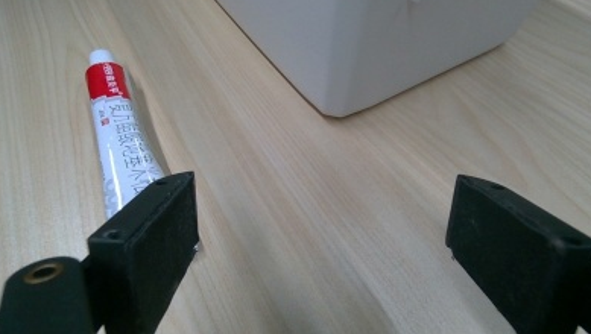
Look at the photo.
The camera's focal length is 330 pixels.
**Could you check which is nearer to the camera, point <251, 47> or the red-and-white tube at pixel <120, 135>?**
It looks like the red-and-white tube at pixel <120, 135> is nearer.

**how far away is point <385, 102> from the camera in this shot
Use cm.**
I'd say 19.5 cm.

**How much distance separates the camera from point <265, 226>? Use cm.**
About 14.8 cm from the camera.

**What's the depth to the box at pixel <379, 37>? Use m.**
Close to 0.150 m.

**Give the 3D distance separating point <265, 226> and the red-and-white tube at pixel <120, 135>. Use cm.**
7.8 cm

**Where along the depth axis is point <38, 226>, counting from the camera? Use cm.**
The camera is 14.3 cm from point <38, 226>.

